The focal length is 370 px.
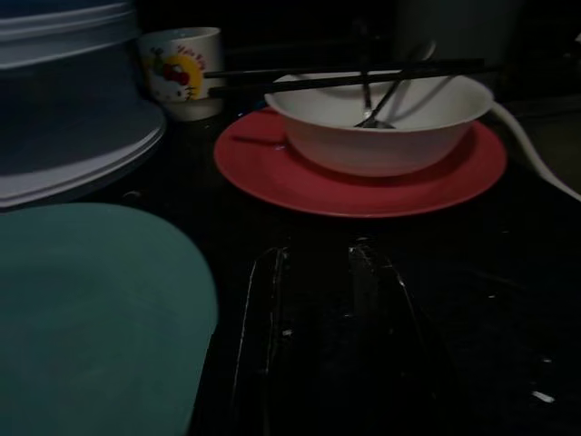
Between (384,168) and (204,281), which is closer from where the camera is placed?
(204,281)

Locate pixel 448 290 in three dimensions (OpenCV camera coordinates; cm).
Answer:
(7.7, 3.6, 18.2)

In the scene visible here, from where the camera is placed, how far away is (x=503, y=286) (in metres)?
0.183

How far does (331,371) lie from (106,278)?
0.415ft

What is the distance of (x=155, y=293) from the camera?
17.9 cm

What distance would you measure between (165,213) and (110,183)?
0.075 m

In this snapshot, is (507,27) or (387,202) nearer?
(387,202)

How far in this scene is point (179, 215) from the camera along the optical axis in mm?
246

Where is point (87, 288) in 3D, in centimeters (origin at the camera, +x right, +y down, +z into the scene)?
(-10.6, 3.7, 19.1)

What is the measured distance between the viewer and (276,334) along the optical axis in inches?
2.76

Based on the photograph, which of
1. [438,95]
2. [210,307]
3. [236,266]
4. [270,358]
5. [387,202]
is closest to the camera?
[270,358]

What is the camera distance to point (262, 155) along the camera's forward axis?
11.80 inches

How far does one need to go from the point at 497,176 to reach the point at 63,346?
10.50 inches

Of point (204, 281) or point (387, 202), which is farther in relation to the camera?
point (387, 202)

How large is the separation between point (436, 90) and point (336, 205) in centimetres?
14.8

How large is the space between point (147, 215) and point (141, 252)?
2.6cm

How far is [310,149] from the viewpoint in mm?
254

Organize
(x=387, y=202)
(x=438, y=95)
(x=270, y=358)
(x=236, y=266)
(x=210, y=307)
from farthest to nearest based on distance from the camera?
(x=438, y=95), (x=387, y=202), (x=236, y=266), (x=210, y=307), (x=270, y=358)

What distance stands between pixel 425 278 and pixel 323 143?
10.5 cm

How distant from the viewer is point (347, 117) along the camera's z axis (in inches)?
12.12

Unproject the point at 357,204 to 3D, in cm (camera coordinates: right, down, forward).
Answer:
(4.3, -0.8, 24.4)

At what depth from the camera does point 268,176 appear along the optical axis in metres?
0.274

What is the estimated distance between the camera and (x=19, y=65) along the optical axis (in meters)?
0.236
